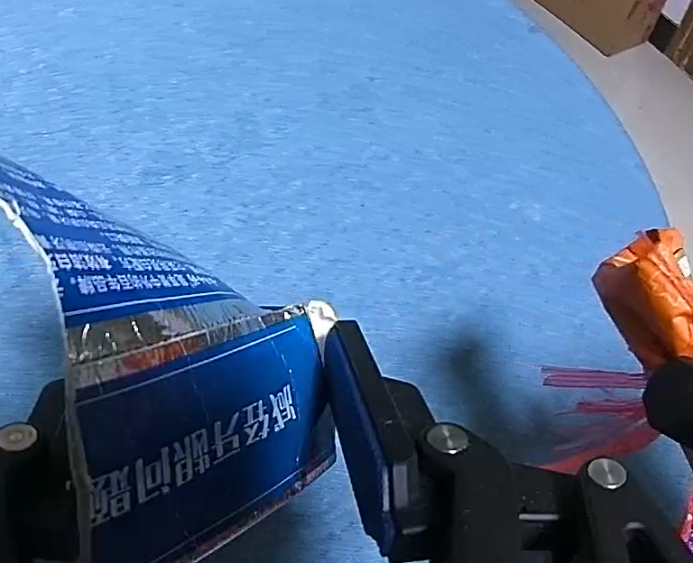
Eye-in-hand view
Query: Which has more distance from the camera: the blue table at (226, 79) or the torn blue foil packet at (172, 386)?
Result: the blue table
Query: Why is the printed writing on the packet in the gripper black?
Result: It isn't; the writing is white.
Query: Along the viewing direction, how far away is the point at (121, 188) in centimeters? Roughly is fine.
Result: about 23 cm
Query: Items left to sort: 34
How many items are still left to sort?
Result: There are 34 items left to sort.
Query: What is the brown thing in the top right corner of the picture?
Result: Part of a cardboard box
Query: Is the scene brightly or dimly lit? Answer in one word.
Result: Brightly
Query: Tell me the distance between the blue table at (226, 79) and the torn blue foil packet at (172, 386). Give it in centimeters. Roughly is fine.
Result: about 25 cm
